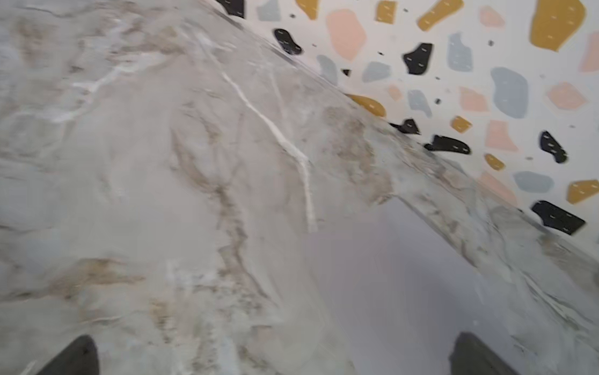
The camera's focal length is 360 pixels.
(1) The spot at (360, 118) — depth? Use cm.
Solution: 45.9 cm
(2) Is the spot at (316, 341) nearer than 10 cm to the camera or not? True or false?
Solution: false
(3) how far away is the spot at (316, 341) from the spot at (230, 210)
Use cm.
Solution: 13.3 cm
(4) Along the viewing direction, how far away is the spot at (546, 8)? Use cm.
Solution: 32.8 cm
